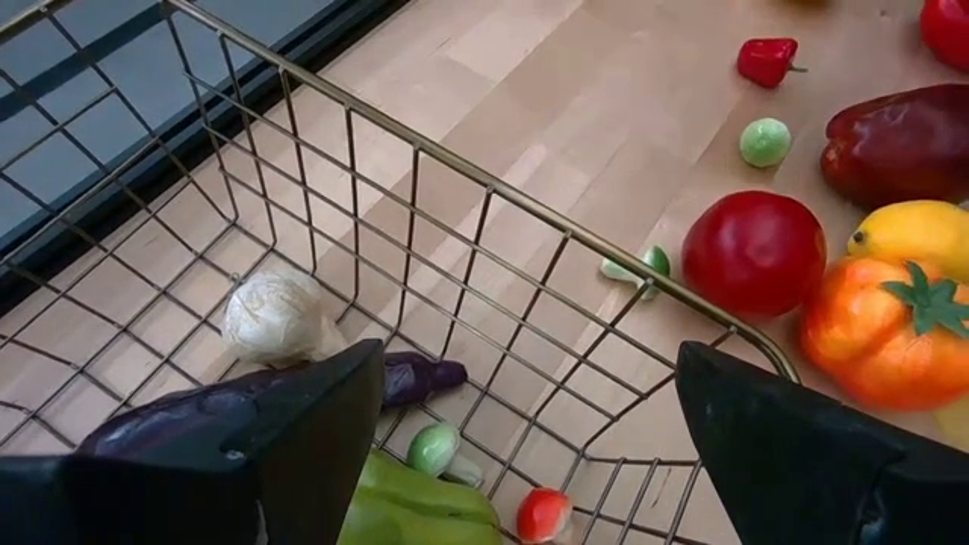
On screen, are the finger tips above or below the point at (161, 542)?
Above.

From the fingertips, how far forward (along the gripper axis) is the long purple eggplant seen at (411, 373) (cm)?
10.1 cm.

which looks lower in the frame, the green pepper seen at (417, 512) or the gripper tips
The green pepper seen at (417, 512).

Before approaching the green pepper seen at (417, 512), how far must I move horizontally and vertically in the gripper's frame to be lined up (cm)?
3.8 cm to the left, 9.5 cm down.

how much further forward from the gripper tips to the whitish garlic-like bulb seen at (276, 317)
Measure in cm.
10.2 cm.

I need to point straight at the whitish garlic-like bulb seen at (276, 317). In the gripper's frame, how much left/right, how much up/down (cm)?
10.5 cm to the left, 3.6 cm down.

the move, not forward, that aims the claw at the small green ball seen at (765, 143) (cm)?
16.8 cm to the right, 3.0 cm up.

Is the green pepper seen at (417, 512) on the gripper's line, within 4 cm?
Nope.

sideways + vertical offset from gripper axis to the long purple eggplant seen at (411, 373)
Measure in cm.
4.6 cm to the left, 6.3 cm down.

